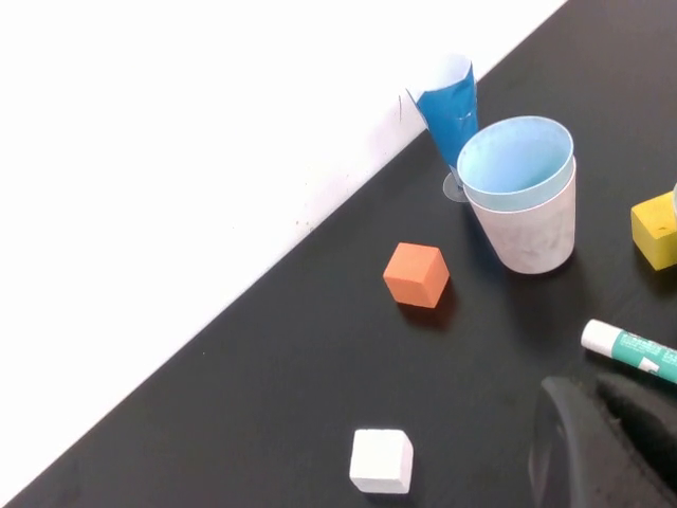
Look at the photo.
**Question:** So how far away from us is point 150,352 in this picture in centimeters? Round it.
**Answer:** Approximately 59 centimetres.

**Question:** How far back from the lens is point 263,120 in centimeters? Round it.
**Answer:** It's 57 centimetres away.

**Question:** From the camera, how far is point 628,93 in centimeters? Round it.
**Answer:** Roughly 62 centimetres from the viewpoint.

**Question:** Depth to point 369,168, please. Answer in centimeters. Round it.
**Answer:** Close to 67 centimetres.

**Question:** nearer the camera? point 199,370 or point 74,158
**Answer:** It looks like point 74,158 is nearer.

